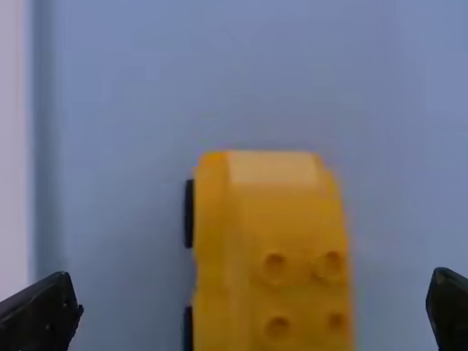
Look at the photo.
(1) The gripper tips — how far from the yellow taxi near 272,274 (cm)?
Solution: roughly 2.1 centimetres
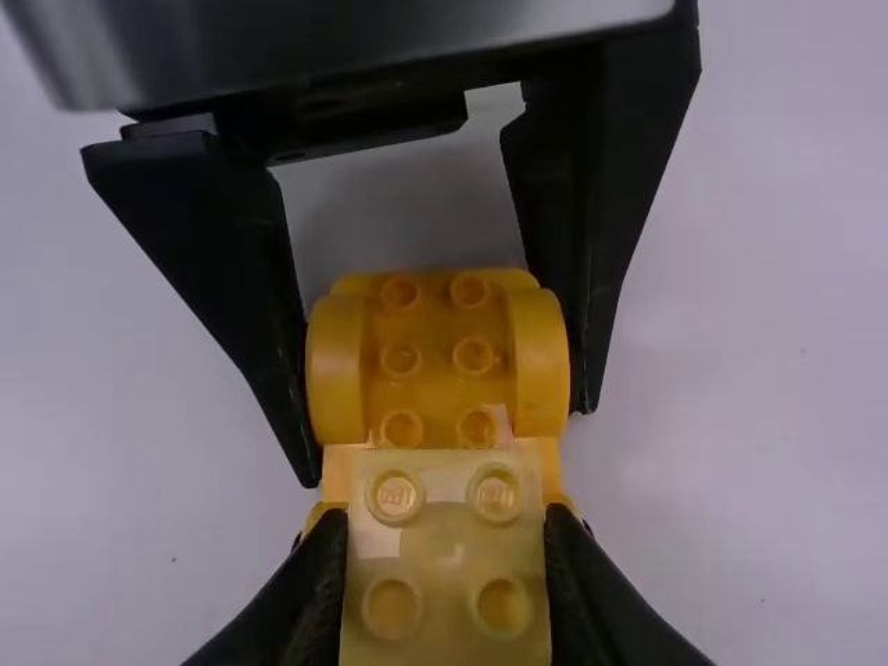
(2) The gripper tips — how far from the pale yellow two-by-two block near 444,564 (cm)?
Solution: roughly 0.7 centimetres
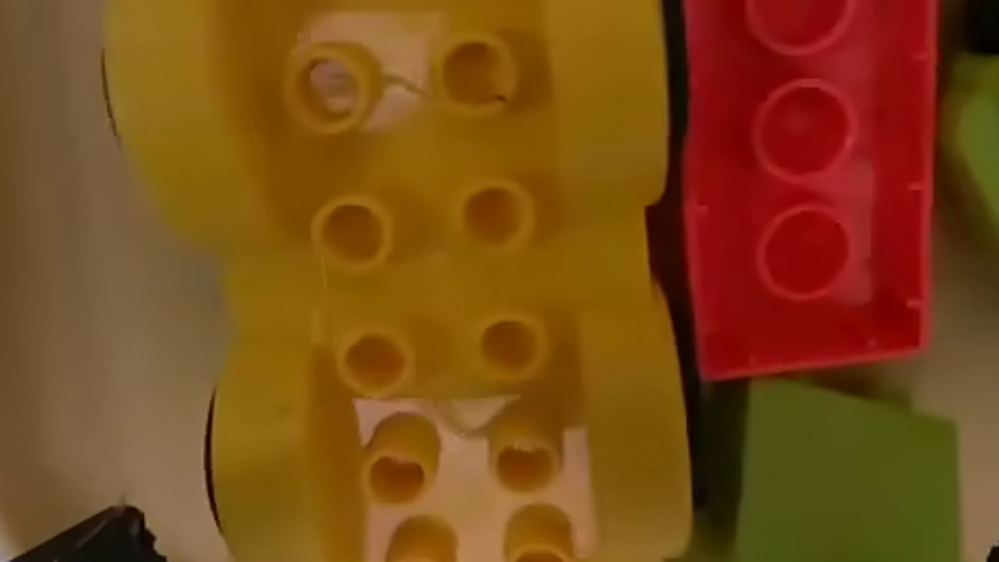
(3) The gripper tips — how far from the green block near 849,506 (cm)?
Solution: roughly 4.2 centimetres
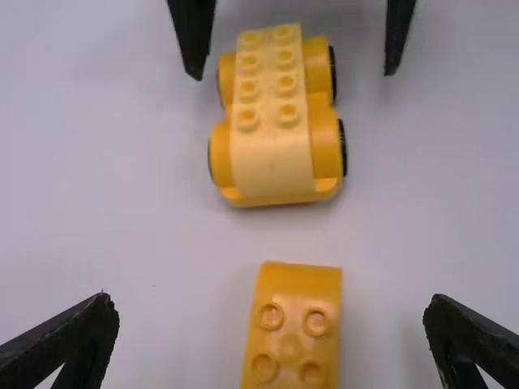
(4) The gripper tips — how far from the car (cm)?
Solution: roughly 6.8 centimetres
